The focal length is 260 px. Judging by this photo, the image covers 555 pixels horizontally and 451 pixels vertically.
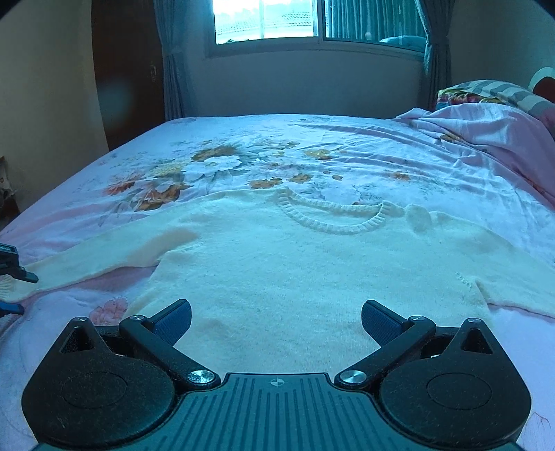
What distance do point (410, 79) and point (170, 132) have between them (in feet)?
5.226

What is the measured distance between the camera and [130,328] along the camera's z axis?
7.7 centimetres

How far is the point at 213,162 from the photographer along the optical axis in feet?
1.868

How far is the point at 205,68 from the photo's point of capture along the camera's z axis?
1604 mm

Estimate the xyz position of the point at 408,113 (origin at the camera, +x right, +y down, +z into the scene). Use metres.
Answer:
(0.553, -0.535, 0.901)

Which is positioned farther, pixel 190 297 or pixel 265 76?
pixel 265 76

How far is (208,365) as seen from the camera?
0.187m

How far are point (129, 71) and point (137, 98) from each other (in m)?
0.279

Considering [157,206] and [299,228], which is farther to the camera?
[157,206]

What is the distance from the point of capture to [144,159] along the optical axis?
680 millimetres

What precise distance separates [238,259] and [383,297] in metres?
0.161

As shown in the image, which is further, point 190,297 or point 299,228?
point 299,228

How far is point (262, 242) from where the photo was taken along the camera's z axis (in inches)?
12.30

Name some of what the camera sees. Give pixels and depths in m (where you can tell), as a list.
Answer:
- dark door (131, 69): 1.634 m
- cream knit sweater (295, 263): 0.284 m
- window (312, 17)
- pink floral sheet (242, 162): 0.555 m
- bunched pink blanket (486, 132): 0.532 m

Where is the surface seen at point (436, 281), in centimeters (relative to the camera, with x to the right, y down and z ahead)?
(17.6, 4.6, 24.6)

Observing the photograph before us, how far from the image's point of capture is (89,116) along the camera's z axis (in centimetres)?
183.0

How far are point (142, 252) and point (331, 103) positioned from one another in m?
1.706

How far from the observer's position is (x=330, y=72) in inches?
58.83
